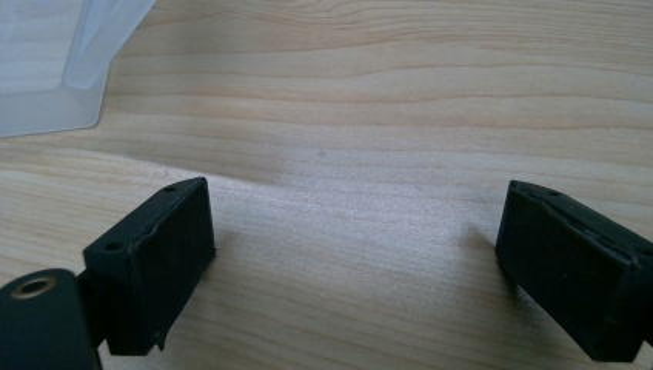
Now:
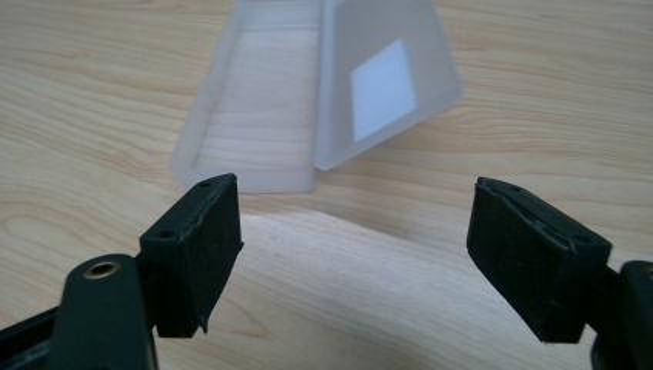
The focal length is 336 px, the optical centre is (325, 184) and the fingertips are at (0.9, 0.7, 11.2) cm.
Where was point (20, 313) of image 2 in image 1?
out of view
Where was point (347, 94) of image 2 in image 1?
out of view
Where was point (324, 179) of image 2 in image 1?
[115, 107]
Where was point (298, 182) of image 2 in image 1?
[69, 115]
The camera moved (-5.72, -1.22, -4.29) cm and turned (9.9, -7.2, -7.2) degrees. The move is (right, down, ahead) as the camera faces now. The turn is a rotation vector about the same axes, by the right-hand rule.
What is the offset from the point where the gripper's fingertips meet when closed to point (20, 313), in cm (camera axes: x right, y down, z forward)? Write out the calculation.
Same point in image 1: out of view, so can't triangulate
Estimated depth ≈ 14.2 cm
Right of the camera = (x - centre x) · depth / focal length = (20 - 325) · 14.2 / 336 = -12.9 cm
Down from the camera = (y - centre y) · depth / focal length = (313 - 184) · 14.2 / 336 = 5.5 cm
Offset = (right, down, depth) - fingertips = (-12.9, 5.5, 14.2) - (0.9, 0.7, 11.2) = (-13.8, 4.8, 3.0) cm
Is that point where the fingertips would close? no
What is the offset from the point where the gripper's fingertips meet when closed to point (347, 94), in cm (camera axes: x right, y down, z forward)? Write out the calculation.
Same point in image 1: out of view, so can't triangulate
Estimated depth ≈ 18.2 cm
Right of the camera = (x - centre x) · depth / focal length = (347 - 325) · 18.2 / 336 = 1.2 cm
Down from the camera = (y - centre y) · depth / focal length = (94 - 184) · 18.2 / 336 = -4.9 cm
Offset = (right, down, depth) - fingertips = (1.2, -4.9, 18.2) - (0.9, 0.7, 11.2) = (0.3, -5.6, 7.0) cm
Is that point where the fingertips would close? no
